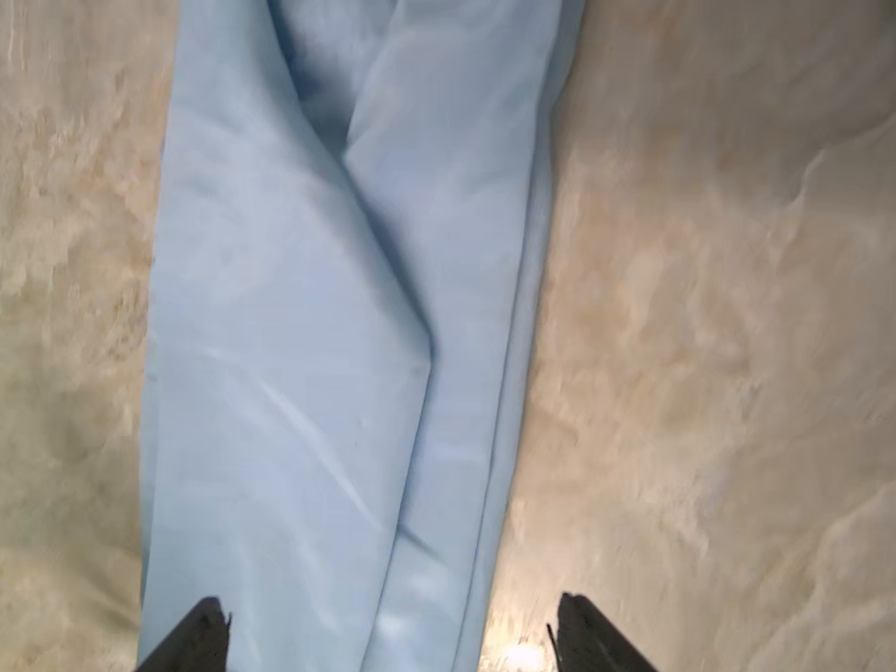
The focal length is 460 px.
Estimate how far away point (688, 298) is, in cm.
20.9
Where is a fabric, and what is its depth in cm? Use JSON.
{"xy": [354, 219], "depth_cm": 23.4}
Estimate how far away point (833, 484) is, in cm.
19.2
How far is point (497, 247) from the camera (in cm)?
22.6
